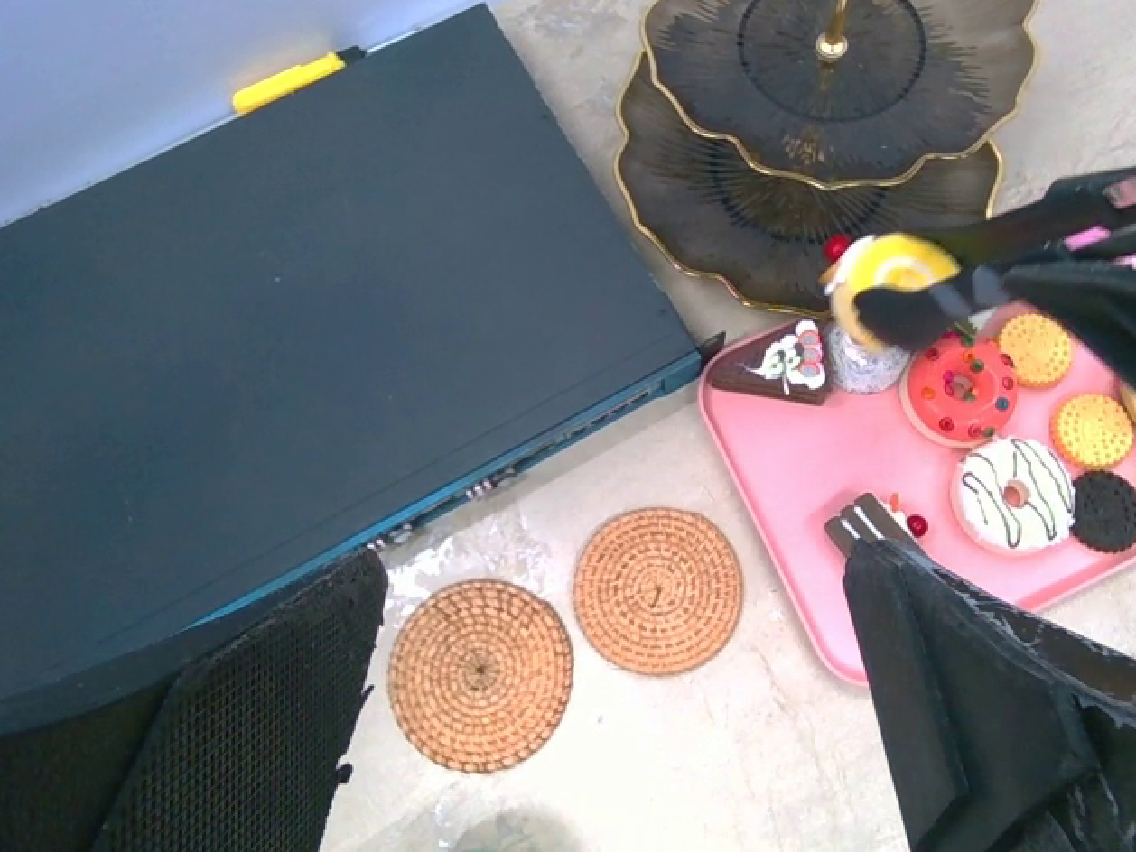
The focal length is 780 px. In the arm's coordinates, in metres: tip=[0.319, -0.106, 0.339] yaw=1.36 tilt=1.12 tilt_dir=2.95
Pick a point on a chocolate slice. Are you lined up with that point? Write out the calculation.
Chocolate slice: at (777, 369)
Where the gripper would land if lowered vertically: (664, 623)
Offset right in the picture ≈ 0.066 m
Offset up in the picture ≈ 0.143 m
Picture right, in the arm's axes = (cos(yaw), sin(yaw)) = (cos(1.36), sin(1.36)) = (0.209, 0.978)
Picture up, in the arm's axes = (-sin(yaw), cos(yaw)) = (-0.978, 0.209)
Move = offset right * picture right + offset up * picture up = 0.066 * (0.209, 0.978) + 0.143 * (-0.978, 0.209) = (-0.126, 0.094) m
Target = tip + move = (0.319, -0.106) + (-0.126, 0.094) = (0.193, -0.012) m
Length of the move = sqrt((-0.126)^2 + 0.094^2) = 0.157 m
Lined up (within 0.02 m)? 0.157 >= 0.02, so no
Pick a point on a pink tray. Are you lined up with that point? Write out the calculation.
Pink tray: at (824, 453)
Where the gripper would land if lowered vertically: (664, 623)
Offset right in the picture ≈ 0.098 m
Offset up in the picture ≈ 0.103 m
Picture right, in the arm's axes = (cos(yaw), sin(yaw)) = (cos(1.36), sin(1.36)) = (0.209, 0.978)
Picture up, in the arm's axes = (-sin(yaw), cos(yaw)) = (-0.978, 0.209)
Move = offset right * picture right + offset up * picture up = 0.098 * (0.209, 0.978) + 0.103 * (-0.978, 0.209) = (-0.080, 0.117) m
Target = tip + move = (0.319, -0.106) + (-0.080, 0.117) = (0.239, 0.011) m
Length of the move = sqrt((-0.080)^2 + 0.117^2) = 0.142 m
Lined up (within 0.02 m)? 0.142 >= 0.02, so no
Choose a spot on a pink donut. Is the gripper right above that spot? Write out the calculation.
Pink donut: at (958, 390)
Where the gripper would land if lowered vertically: (664, 623)
Offset right in the picture ≈ 0.174 m
Offset up in the picture ≈ 0.133 m
Picture right, in the arm's axes = (cos(yaw), sin(yaw)) = (cos(1.36), sin(1.36)) = (0.209, 0.978)
Picture up, in the arm's axes = (-sin(yaw), cos(yaw)) = (-0.978, 0.209)
Move = offset right * picture right + offset up * picture up = 0.174 * (0.209, 0.978) + 0.133 * (-0.978, 0.209) = (-0.094, 0.198) m
Target = tip + move = (0.319, -0.106) + (-0.094, 0.198) = (0.225, 0.092) m
Length of the move = sqrt((-0.094)^2 + 0.198^2) = 0.219 m
Lined up (within 0.02 m)? 0.219 >= 0.02, so no
